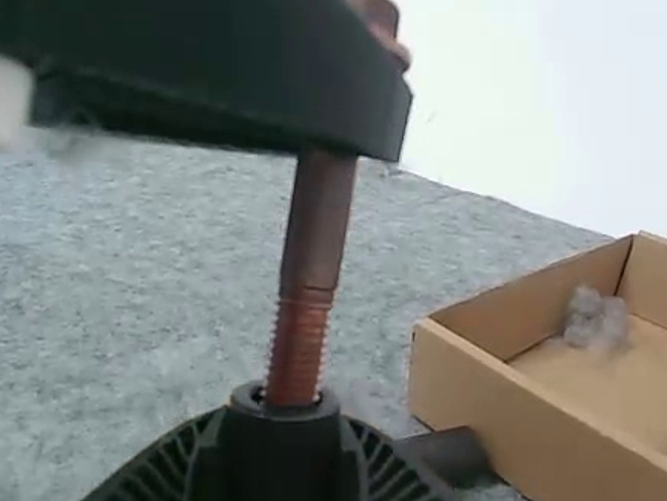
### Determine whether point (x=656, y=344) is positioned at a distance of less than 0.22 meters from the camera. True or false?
false

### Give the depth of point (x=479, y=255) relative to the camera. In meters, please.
0.413 meters

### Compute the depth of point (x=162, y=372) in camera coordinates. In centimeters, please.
28.6 centimeters

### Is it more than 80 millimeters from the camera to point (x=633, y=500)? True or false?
true

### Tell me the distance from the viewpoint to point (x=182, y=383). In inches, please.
11.0 inches

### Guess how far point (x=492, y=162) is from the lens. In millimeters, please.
501 millimeters

